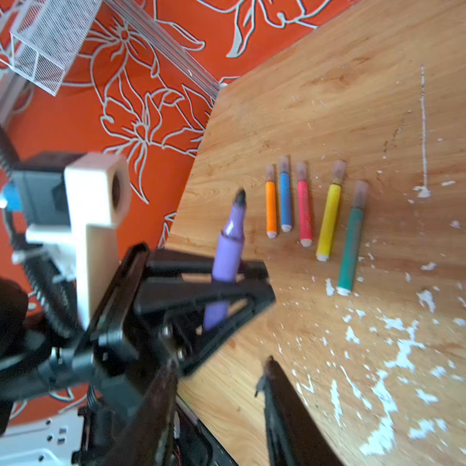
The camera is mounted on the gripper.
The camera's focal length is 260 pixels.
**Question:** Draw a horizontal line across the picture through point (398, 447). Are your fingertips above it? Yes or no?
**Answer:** yes

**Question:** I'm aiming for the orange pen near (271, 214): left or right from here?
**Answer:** right

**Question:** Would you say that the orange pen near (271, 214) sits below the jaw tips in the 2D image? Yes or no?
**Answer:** no

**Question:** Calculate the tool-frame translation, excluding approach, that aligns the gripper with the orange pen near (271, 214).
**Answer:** right 0.088m, down 0.089m

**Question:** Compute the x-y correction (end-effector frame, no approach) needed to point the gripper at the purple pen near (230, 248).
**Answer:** right 0.007m, up 0.011m

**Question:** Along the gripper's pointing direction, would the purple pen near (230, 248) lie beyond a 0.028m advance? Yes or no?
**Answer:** yes

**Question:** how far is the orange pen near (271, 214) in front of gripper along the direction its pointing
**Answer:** 0.325m

